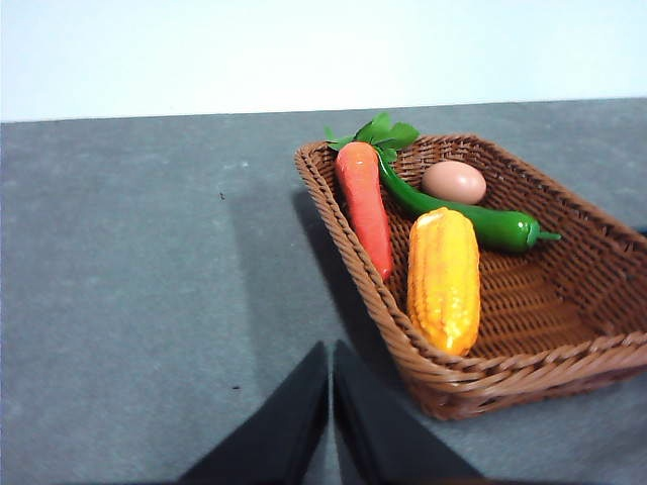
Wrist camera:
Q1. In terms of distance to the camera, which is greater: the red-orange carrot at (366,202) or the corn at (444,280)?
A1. The red-orange carrot.

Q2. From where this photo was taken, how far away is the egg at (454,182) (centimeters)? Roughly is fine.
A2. 41cm.

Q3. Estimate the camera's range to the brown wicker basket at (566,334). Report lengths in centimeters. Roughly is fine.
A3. 29cm.

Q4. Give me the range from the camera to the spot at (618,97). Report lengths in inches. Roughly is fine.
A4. 35in.

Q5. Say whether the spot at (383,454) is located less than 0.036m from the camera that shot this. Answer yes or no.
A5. No.

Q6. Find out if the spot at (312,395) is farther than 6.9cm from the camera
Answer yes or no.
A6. Yes.

